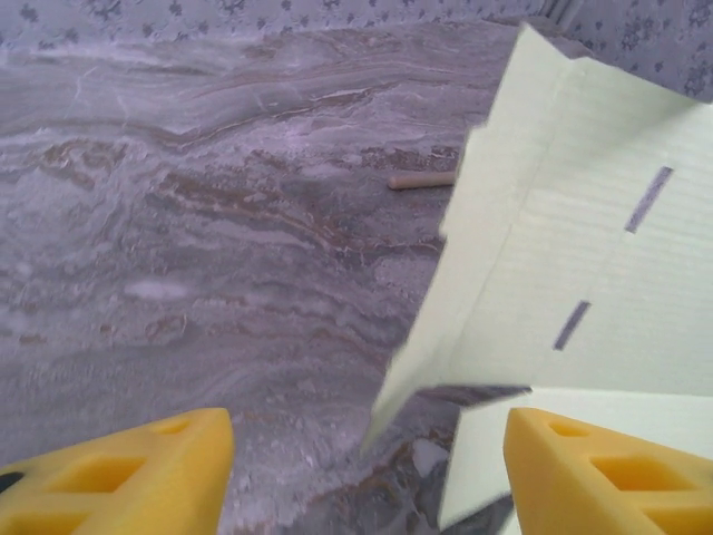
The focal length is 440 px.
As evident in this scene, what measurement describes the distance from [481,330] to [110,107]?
0.334 m

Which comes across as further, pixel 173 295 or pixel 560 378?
pixel 173 295

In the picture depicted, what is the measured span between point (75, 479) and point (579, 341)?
0.141m

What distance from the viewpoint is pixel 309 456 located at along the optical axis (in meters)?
0.222

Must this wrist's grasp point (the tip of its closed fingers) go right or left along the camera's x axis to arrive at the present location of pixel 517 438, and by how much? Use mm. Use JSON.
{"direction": "right", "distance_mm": 30}

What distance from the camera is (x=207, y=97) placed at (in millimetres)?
365

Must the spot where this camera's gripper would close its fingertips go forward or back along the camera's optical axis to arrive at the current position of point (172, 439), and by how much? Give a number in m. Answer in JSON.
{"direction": "back", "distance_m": 0.019}

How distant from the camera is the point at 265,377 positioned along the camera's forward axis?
240 mm

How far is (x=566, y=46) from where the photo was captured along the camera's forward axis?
627mm

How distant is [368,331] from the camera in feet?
0.894

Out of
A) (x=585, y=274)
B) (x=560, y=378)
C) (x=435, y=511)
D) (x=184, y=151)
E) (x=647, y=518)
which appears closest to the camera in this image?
(x=647, y=518)

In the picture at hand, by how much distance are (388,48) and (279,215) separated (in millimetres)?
291

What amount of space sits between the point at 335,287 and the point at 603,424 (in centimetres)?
17.0

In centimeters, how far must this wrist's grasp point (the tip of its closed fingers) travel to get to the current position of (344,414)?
15.3

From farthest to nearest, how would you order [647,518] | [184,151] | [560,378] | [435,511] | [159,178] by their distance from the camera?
[184,151]
[159,178]
[435,511]
[560,378]
[647,518]

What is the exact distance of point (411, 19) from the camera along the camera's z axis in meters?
0.573

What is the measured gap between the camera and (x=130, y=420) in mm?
211

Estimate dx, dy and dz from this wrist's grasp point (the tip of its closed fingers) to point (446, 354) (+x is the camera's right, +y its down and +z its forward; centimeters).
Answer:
(2.4, -0.9, 3.9)

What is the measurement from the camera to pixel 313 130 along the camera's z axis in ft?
1.226

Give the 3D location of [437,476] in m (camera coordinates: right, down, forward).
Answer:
(0.040, 0.111, 0.231)

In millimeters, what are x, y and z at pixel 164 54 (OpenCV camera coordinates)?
(-176, -190, 385)

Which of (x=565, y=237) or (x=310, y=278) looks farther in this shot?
(x=310, y=278)

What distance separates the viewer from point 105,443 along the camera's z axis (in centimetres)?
7.3

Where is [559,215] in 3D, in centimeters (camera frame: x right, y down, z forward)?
(5.3, -1.4, 11.7)

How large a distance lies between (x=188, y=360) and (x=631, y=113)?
8.78 inches

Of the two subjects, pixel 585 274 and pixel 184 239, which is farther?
pixel 184 239

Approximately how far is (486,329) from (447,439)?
0.137 meters
